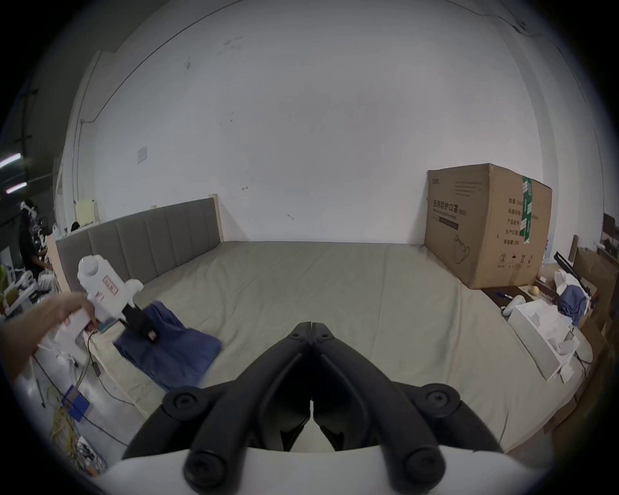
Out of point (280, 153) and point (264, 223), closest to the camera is point (280, 153).
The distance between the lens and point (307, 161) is 110.2cm.
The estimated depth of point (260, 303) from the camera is 57.1cm.
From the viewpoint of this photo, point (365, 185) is 108.4cm away.
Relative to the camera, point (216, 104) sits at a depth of 104.5cm.
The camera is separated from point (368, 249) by 103.2cm.
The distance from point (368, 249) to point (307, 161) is 67.2cm.
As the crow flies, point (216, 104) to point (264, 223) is 107.2cm.
